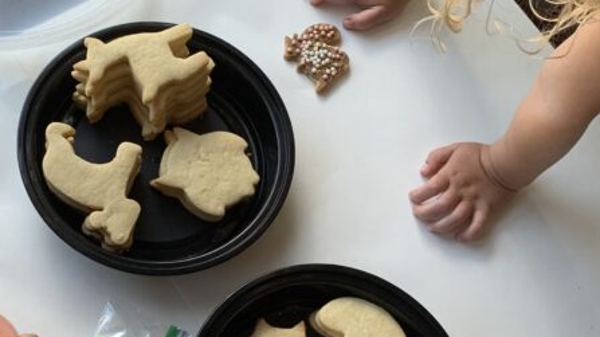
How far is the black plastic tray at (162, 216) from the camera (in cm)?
91.8
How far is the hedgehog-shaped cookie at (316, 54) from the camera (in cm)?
100.1
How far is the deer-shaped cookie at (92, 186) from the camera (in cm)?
86.8
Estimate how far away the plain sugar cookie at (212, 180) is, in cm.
89.5
